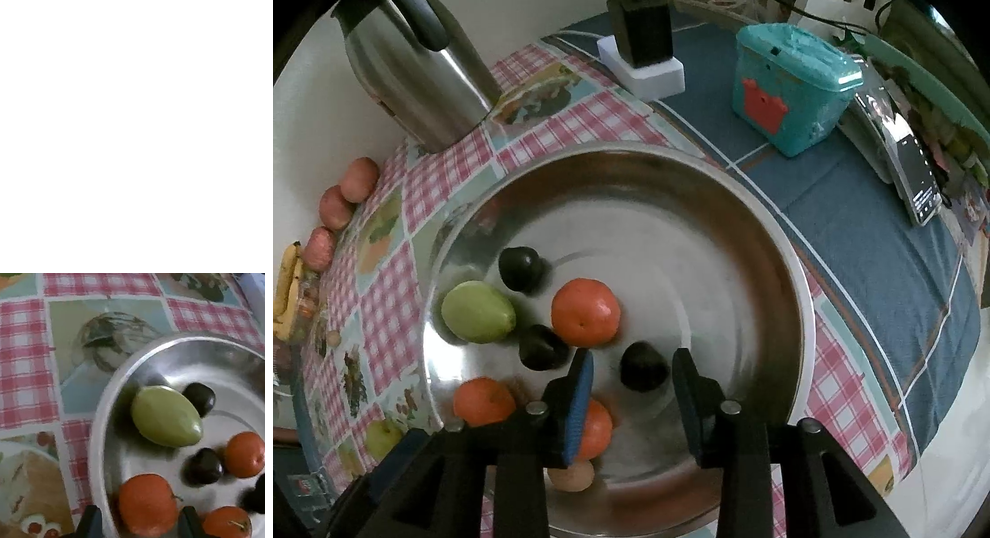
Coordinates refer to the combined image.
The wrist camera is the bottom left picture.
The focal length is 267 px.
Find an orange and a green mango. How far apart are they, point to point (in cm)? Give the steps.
Orange: pixel (148, 506), depth ≈ 15.1 cm
Green mango: pixel (165, 417), depth ≈ 17.4 cm
Difference across the image ≈ 5.5 cm
Depth difference = 17.4 − 15.1 = 2.3 cm
Distance = √(difference across the image² + depth difference²) = √(5.5² + 2.3²) = 6.0 cm
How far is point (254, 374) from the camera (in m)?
0.24
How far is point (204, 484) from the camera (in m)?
0.20
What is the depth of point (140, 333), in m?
0.23
